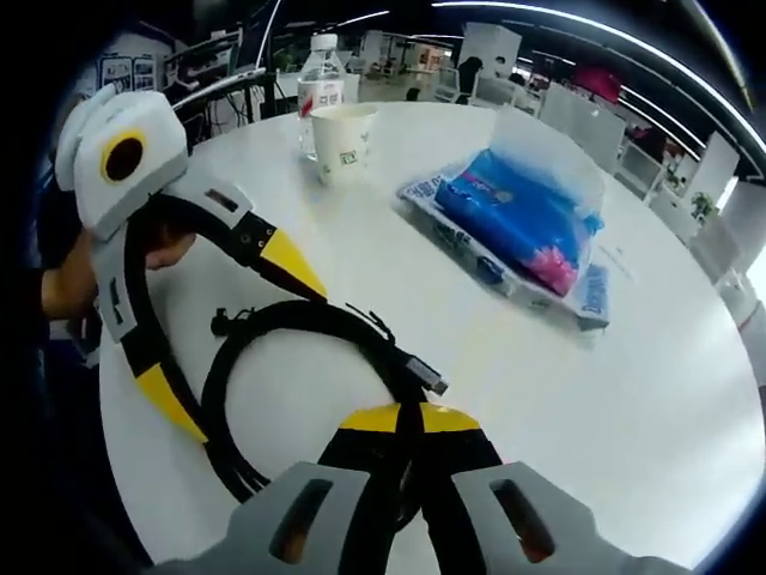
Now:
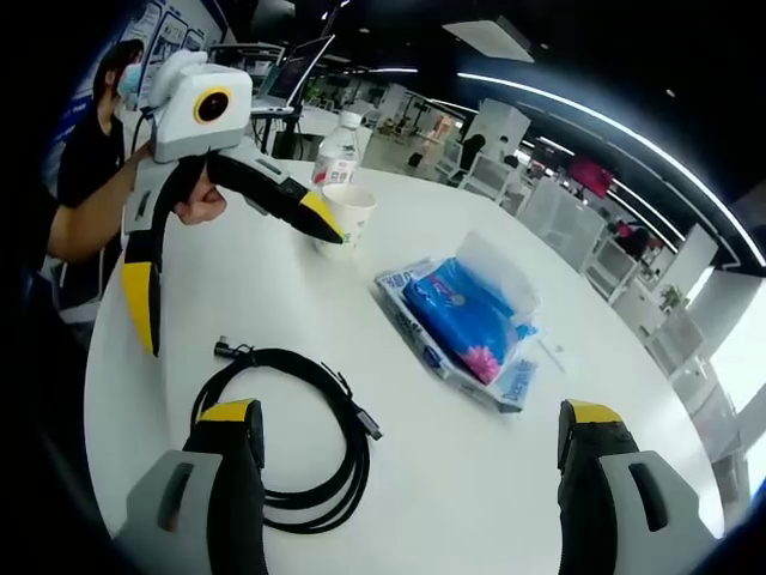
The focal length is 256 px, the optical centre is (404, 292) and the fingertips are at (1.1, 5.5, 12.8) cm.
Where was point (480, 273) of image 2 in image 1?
[524, 162]
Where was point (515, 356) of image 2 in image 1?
[591, 256]
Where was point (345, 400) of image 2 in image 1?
[386, 348]
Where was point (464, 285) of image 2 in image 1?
[508, 179]
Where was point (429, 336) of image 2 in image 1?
[480, 244]
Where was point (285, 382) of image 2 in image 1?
[303, 342]
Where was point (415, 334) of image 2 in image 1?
[463, 246]
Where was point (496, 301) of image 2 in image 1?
[550, 192]
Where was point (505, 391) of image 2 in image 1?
[583, 302]
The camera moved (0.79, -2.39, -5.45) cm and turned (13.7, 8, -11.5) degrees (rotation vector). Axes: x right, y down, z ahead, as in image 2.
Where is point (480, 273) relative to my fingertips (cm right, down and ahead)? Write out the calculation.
In image 1: (524, 162)
Lens distortion: too large to triangulate
Depth ≈ 25.8 cm
Right of the camera ≈ 7.9 cm
Down from the camera ≈ -1.9 cm
Offset = (right, down, depth) - fingertips = (7.9, -1.9, 25.8) - (1.1, 5.5, 12.8) = (6.8, -7.4, 13.0) cm
Between the fingers? no
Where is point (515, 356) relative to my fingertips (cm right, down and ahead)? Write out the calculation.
In image 1: (591, 256)
Lens distortion: too large to triangulate
Depth ≈ 22.7 cm
Right of the camera ≈ 10.8 cm
Down from the camera ≈ 6.3 cm
Offset = (right, down, depth) - fingertips = (10.8, 6.3, 22.7) - (1.1, 5.5, 12.8) = (9.7, 0.8, 9.9) cm
Between the fingers? no
